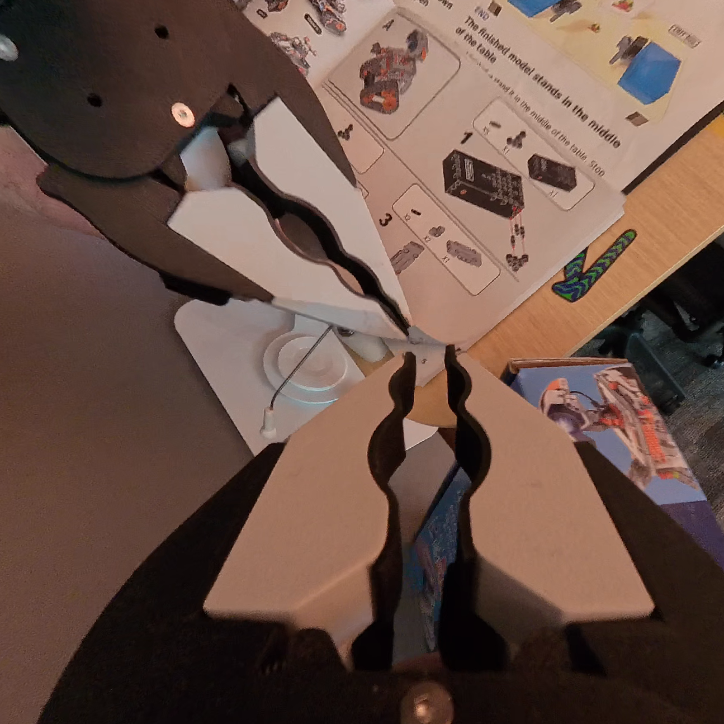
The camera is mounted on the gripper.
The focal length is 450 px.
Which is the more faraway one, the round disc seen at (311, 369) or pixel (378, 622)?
The round disc seen at (311, 369)
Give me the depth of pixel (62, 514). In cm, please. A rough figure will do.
Roughly 32 cm
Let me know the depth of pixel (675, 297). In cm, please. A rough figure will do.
Roughly 111 cm
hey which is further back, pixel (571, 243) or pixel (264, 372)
Pixel (264, 372)
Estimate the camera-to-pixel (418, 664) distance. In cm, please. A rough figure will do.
Roughly 28 cm
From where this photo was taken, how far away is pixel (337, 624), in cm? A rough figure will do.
Roughly 7 cm
